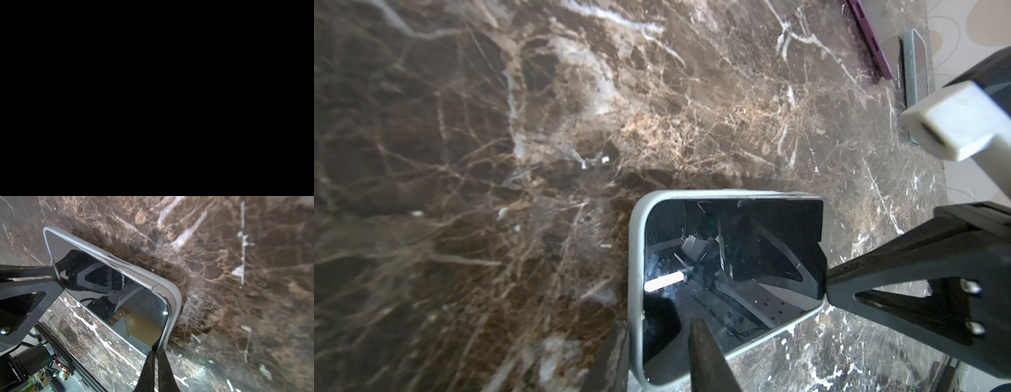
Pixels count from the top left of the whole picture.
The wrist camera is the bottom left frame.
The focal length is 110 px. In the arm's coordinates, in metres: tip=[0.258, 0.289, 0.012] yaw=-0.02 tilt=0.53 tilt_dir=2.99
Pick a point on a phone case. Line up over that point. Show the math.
Phone case: pixel (176, 300)
Spot straight below the gripper: (161, 346)
Gap right in the picture ≈ 0.013 m
Gap up in the picture ≈ 0.051 m
Picture right, in the arm's axes = (cos(yaw), sin(yaw)) = (cos(-0.02), sin(-0.02)) = (1.000, -0.020)
Picture up, in the arm's axes = (-sin(yaw), cos(yaw)) = (0.020, 1.000)
Move = gap right × picture right + gap up × picture up = 0.013 × (1.000, -0.020) + 0.051 × (0.020, 1.000) = (0.014, 0.051) m
Goal = tip + move = (0.258, 0.289) + (0.014, 0.051) = (0.272, 0.340) m
Distance to move = √(0.014² + 0.051²) = 0.053 m
Lined up to begin with (within 0.02 m)? 0.053 ≥ 0.02, so no
